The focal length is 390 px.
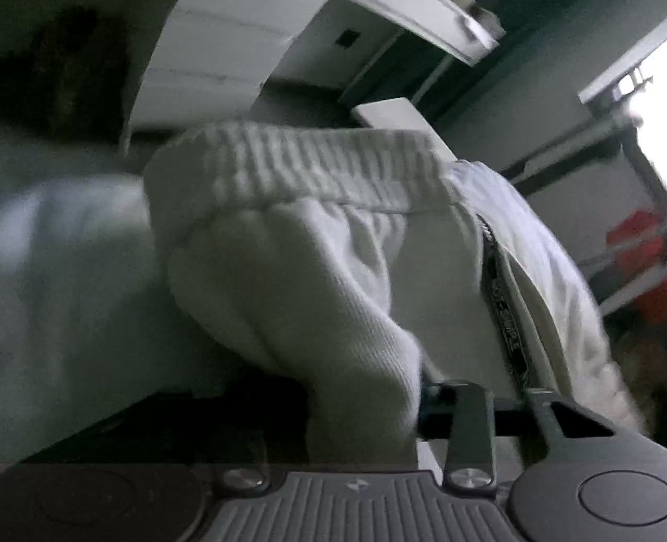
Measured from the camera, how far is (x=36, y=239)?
5.27 inches

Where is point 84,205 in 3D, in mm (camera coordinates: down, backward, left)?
(-32, -161, 124)

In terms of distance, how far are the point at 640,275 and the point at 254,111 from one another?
140.7 centimetres

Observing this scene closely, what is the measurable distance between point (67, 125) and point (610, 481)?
3.828 ft

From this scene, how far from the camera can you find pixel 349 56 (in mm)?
1572

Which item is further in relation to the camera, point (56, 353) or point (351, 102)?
point (351, 102)

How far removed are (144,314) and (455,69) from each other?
5.571 ft

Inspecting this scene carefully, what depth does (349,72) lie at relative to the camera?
66.16 inches

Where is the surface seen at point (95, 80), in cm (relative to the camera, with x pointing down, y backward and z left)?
(-50.1, -79.4, 64.4)

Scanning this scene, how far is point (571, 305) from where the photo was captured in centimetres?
39.9

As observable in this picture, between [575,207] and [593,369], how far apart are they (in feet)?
3.901

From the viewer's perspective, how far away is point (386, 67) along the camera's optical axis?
1600 millimetres

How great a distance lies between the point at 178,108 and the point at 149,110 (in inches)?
3.19

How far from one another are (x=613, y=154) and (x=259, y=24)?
4.408 feet

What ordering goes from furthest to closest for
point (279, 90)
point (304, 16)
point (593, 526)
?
point (279, 90) > point (304, 16) > point (593, 526)

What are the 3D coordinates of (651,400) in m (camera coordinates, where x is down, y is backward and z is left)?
(0.407, -0.844, -0.976)

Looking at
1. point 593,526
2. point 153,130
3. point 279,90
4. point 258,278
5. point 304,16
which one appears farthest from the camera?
point 279,90

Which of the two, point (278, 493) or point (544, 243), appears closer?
point (278, 493)

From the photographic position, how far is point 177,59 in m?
0.751

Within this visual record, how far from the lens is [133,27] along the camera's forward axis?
77.3 centimetres

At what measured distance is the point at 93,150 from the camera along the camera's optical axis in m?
0.866

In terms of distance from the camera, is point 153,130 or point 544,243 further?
point 153,130

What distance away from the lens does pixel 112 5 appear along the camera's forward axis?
0.791m
